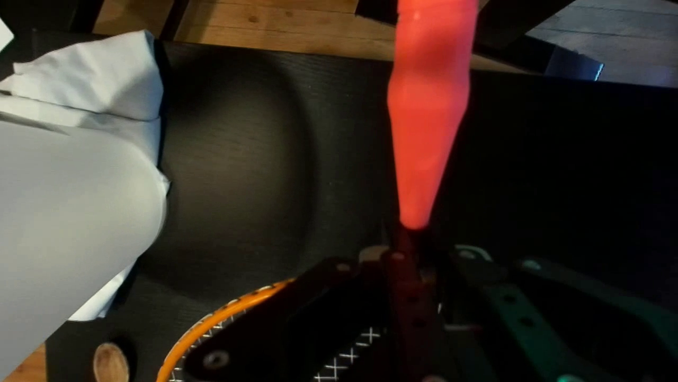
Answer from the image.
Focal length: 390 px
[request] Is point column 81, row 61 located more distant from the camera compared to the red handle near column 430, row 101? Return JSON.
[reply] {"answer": true}
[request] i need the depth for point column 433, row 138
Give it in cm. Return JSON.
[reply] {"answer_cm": 13.8}
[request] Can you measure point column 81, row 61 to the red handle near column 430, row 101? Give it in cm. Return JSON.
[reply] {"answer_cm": 42.4}
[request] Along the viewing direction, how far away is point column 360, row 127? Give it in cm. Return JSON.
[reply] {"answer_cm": 41.6}
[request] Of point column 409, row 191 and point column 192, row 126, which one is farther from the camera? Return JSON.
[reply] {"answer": "point column 192, row 126"}
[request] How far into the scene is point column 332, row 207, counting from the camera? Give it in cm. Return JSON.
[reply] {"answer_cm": 43.5}
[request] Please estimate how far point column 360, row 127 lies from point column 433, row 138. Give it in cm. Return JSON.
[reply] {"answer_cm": 28.3}
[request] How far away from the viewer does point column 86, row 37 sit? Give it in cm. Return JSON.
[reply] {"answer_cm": 42.9}
